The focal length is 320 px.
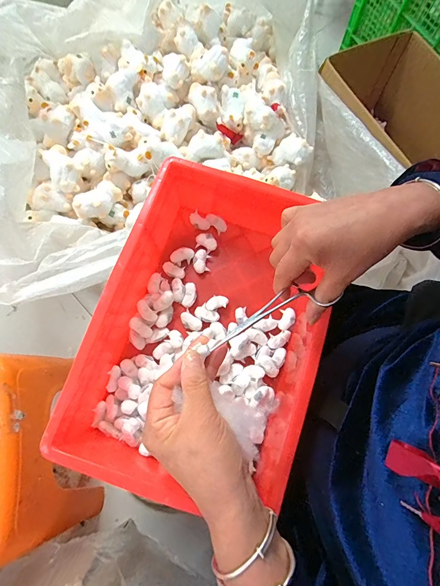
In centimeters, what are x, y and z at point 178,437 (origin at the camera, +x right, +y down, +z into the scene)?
(-3.2, 11.3, 24.7)

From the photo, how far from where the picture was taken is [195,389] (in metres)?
0.26

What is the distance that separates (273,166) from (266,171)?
2.4 centimetres

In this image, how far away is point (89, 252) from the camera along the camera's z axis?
0.65 meters

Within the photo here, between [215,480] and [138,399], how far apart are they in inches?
7.14

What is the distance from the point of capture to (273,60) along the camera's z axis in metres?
1.01

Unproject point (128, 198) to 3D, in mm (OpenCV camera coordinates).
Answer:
(-251, -258, 867)

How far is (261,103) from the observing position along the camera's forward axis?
86.4 centimetres

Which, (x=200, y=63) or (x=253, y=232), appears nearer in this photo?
(x=253, y=232)

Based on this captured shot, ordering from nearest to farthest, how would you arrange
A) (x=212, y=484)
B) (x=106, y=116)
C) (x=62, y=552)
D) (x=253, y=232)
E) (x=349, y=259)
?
(x=212, y=484) → (x=349, y=259) → (x=253, y=232) → (x=62, y=552) → (x=106, y=116)

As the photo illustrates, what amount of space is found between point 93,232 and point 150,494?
0.62 m

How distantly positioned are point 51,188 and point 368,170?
0.77 metres

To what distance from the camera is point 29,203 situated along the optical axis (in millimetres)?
827

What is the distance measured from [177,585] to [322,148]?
1.03 metres

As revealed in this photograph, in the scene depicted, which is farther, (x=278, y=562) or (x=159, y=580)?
(x=159, y=580)

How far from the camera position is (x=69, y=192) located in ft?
2.64

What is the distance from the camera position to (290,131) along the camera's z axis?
0.91 metres

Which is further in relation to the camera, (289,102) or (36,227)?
(289,102)

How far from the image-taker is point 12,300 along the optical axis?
570mm

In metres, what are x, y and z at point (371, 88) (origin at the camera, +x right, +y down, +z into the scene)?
(0.442, -0.597, 0.922)

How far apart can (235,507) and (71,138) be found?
0.92 metres

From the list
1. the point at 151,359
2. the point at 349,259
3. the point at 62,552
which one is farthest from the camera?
the point at 62,552

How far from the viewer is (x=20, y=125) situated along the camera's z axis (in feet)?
2.53
